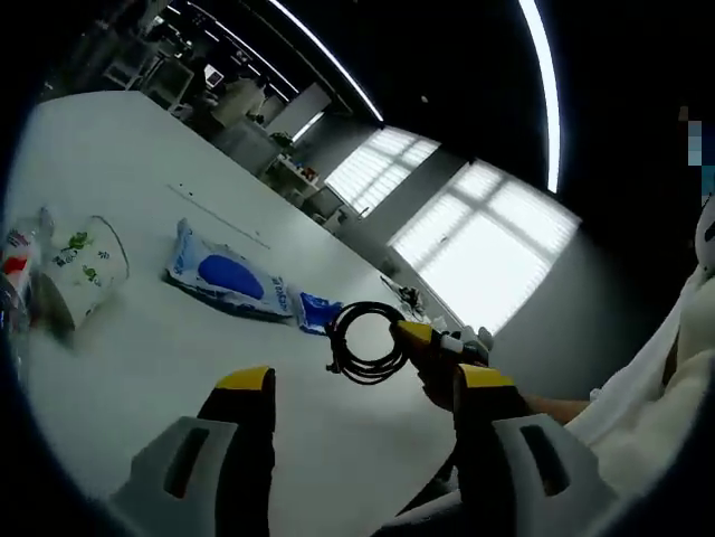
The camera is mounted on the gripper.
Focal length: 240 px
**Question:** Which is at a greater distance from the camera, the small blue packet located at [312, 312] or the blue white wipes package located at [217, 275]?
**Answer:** the small blue packet

